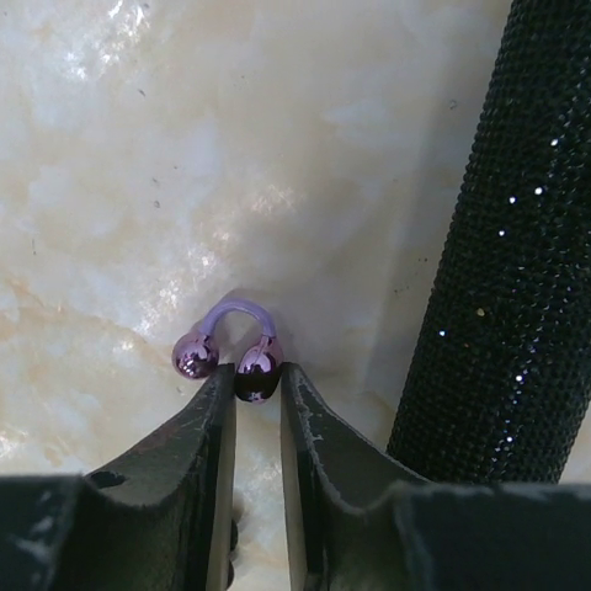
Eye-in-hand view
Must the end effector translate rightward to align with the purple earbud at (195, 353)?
Nope.

